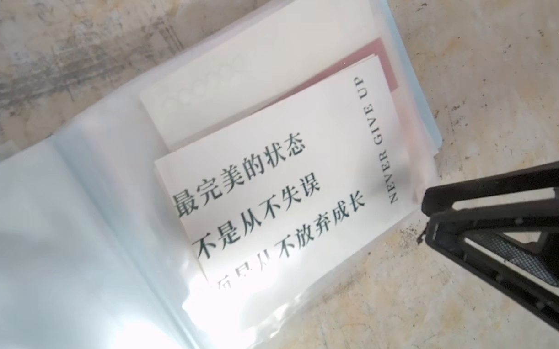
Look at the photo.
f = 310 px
At what distance from the camera does the spot at 492,274 appear? 15.5 centimetres.
Estimate, in the real 3D scene, the distance from the spot at 396,212 to the white card at 278,190. 8.6 centimetres.
How far are the spot at 434,338 and the spot at 541,182 from each other? 14.7 centimetres.
Any idea how far the spot at 555,48 is from the spot at 40,213? 47.8 centimetres.
dist the spot at 492,274 to the spot at 341,206? 7.1 centimetres.
what is distance of the white card at 278,190 to the camera 16.1 centimetres.
